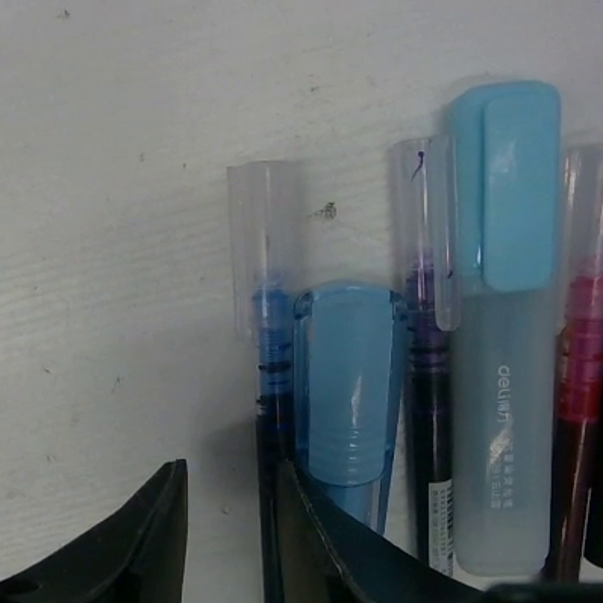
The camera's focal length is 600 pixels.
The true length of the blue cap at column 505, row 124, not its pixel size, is 4.4 centimeters.
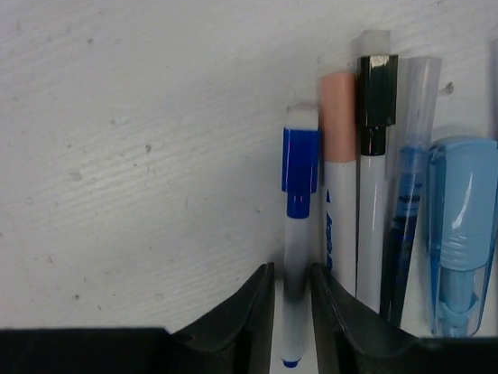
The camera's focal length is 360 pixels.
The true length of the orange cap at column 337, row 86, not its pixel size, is 3.0 centimeters.
